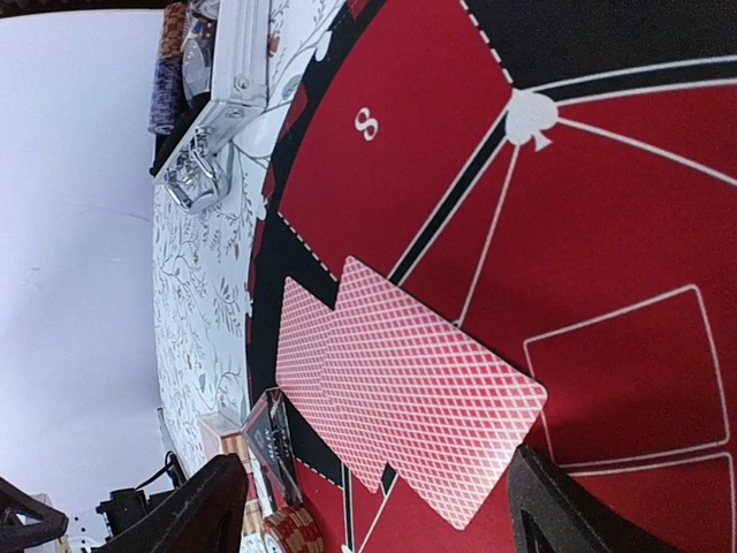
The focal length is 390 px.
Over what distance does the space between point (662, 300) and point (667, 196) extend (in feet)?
0.070

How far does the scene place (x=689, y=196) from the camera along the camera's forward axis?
0.196 ft

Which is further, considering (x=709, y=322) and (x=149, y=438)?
(x=149, y=438)

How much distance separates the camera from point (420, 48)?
112 millimetres

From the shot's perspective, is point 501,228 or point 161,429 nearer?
point 501,228

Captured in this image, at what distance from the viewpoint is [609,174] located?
73mm

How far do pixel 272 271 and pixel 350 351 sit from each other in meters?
0.071

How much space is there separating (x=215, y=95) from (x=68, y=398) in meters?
0.670

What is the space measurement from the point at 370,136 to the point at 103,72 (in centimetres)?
58.0

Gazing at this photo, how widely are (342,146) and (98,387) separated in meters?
0.701

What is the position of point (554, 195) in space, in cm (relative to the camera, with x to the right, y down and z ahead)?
(4.3, -1.9, 8.4)

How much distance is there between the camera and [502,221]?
0.096 m

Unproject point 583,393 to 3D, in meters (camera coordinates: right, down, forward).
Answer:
(0.050, 0.028, 0.081)

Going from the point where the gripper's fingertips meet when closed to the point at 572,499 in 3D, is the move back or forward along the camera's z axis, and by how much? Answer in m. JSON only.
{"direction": "back", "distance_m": 0.030}

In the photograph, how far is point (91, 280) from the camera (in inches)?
21.09

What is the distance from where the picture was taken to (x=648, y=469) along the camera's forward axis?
66mm

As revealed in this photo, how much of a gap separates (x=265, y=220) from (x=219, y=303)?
11.1cm

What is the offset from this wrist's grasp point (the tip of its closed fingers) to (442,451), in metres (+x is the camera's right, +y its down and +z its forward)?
(0.022, 0.004, 0.022)

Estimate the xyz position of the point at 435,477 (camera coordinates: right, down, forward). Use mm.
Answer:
(22, 67, 118)

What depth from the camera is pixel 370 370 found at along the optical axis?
0.463ft

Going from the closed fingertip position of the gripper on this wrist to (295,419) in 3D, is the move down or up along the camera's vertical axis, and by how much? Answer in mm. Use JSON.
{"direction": "down", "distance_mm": 22}

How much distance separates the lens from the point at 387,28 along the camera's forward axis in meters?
0.123

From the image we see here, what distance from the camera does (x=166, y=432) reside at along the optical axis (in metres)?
0.619

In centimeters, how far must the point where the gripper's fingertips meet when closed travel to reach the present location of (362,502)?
7.5

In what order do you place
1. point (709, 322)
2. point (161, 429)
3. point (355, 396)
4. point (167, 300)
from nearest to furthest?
point (709, 322) → point (355, 396) → point (167, 300) → point (161, 429)

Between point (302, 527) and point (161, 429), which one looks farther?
point (161, 429)

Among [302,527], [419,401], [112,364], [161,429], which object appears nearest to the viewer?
[419,401]
